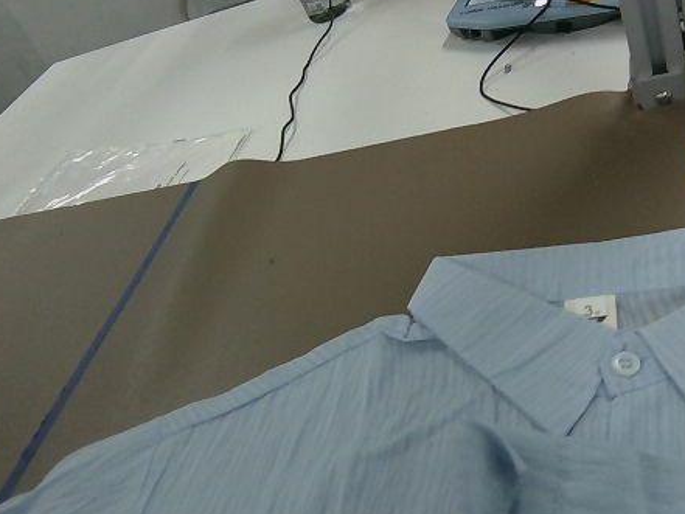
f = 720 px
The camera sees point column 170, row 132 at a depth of 99.5 cm.
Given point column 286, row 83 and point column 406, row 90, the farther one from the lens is point column 286, row 83.
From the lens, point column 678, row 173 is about 38.8 cm away.
